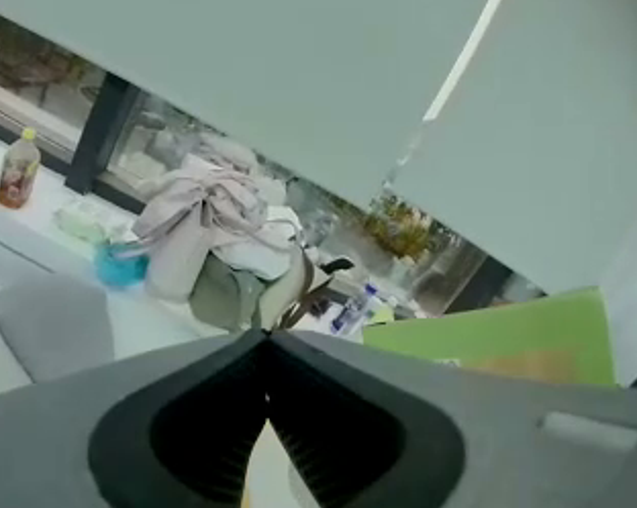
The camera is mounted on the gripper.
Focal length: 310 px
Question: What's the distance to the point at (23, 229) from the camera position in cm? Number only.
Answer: 53.9

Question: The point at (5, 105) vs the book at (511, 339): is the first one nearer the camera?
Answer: No

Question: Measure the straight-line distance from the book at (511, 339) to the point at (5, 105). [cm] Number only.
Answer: 140.4

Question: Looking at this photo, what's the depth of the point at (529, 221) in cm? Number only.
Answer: 118.9

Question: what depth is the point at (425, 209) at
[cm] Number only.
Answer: 102.1

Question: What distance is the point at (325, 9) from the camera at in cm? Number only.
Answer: 63.5

